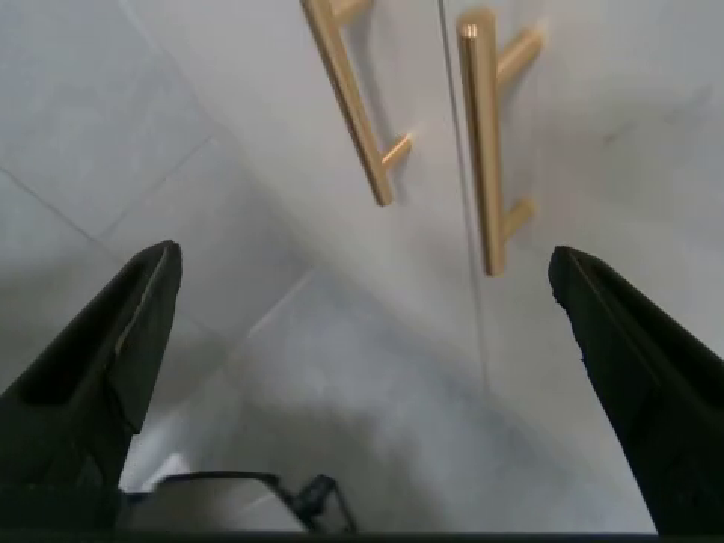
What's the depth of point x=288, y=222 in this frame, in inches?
30.2 in
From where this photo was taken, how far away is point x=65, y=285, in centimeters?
63.0 cm
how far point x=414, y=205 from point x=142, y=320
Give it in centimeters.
27.9 cm
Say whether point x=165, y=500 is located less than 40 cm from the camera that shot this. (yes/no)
no
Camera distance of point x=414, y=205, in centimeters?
35.4 cm
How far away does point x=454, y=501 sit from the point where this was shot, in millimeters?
708 mm
